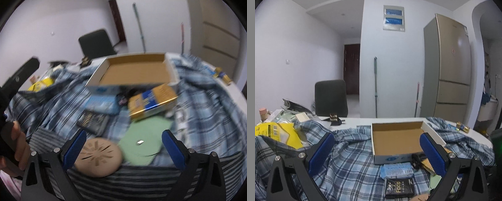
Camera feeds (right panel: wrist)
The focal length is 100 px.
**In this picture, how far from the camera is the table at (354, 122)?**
Estimated at 50.6 centimetres.

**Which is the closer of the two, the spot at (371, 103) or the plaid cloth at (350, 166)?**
Pretty sure it's the plaid cloth at (350, 166).

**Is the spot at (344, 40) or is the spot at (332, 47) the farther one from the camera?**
The spot at (344, 40) is deeper.

